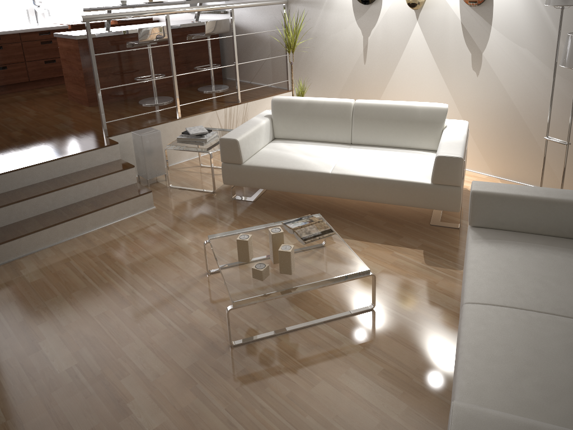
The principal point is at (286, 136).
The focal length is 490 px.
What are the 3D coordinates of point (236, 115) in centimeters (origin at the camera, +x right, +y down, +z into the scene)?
(-54, -23, 532)

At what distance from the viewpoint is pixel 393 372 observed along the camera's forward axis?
86.5 inches

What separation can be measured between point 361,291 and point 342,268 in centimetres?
31

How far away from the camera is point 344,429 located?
1.93m

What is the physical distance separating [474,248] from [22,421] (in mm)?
2160

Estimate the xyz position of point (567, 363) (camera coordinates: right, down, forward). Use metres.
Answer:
(0.96, 0.78, 1.68)

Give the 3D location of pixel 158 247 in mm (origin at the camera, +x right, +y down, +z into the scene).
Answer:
(-877, 759, 3346)

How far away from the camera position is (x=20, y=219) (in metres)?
3.51

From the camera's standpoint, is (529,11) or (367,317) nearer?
(367,317)

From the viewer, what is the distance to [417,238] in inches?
130

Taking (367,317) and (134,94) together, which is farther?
(134,94)

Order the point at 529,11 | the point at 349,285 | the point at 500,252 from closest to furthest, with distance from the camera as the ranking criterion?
the point at 500,252 → the point at 349,285 → the point at 529,11

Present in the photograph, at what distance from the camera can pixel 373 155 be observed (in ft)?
12.2

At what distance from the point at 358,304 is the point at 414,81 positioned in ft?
8.23

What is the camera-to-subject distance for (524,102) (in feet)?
12.7

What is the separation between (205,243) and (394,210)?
1.51 meters

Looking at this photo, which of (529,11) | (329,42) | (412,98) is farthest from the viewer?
(329,42)

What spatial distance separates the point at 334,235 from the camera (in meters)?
2.89

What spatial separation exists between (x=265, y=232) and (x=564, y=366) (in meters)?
1.70

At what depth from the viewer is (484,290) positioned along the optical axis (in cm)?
210

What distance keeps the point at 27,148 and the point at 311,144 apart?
2.39 m

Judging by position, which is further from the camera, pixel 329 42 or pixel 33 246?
pixel 329 42

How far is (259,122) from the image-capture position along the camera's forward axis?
4082mm
